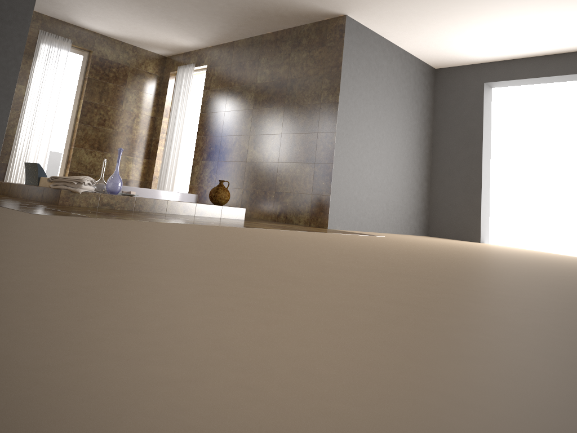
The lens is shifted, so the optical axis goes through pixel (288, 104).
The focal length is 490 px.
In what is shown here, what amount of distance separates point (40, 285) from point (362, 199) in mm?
5273

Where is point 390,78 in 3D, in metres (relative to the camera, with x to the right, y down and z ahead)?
(1.35, -0.35, 6.47)

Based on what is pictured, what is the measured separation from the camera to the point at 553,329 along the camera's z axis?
2.91 ft

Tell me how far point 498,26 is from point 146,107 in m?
5.46

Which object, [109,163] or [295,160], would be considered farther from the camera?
[109,163]

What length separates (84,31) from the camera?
738 centimetres

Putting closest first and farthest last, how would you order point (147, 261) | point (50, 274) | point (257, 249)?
point (50, 274) → point (147, 261) → point (257, 249)

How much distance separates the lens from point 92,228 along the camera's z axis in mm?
1985

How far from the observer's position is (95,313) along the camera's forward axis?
64cm

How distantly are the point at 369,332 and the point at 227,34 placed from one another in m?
6.48

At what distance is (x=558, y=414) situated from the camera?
461 millimetres

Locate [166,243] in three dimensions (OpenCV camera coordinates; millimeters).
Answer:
(-429, 488, 1711)

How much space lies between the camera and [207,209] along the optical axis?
4.90 meters

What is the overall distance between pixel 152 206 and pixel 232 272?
138 inches

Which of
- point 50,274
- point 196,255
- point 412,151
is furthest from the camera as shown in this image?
point 412,151

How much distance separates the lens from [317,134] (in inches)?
225

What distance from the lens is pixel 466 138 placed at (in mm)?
6897

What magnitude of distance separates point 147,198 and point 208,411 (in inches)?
168

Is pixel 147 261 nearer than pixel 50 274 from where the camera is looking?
No

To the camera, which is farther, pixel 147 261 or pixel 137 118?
pixel 137 118

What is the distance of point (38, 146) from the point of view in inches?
266

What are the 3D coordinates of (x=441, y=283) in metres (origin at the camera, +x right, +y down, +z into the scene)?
(0.44, 0.52, 1.40)

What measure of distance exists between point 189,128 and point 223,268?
281 inches
